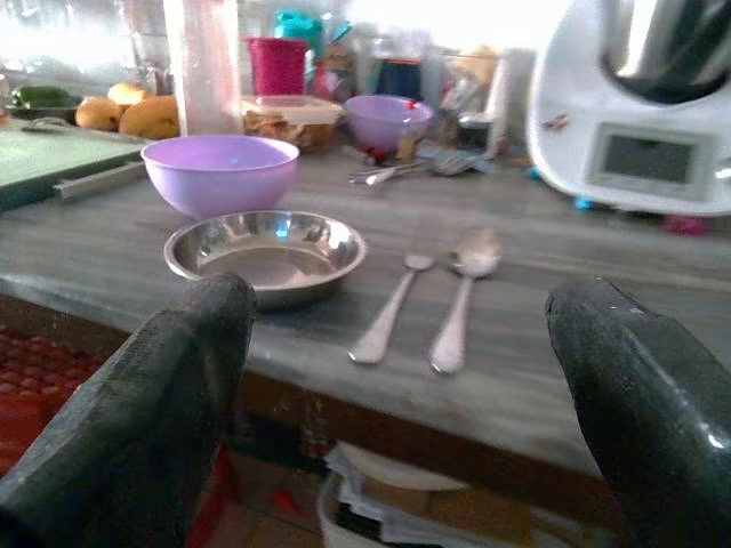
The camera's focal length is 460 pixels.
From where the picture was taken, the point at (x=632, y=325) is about 2.8 in away.
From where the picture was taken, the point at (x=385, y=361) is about 10.3 in away.
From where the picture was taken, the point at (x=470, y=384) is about 9.8 in away.
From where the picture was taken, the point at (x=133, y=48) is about 36.2 in away.
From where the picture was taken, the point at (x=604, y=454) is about 3.1 in away.
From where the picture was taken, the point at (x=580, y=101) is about 21.8 in away.
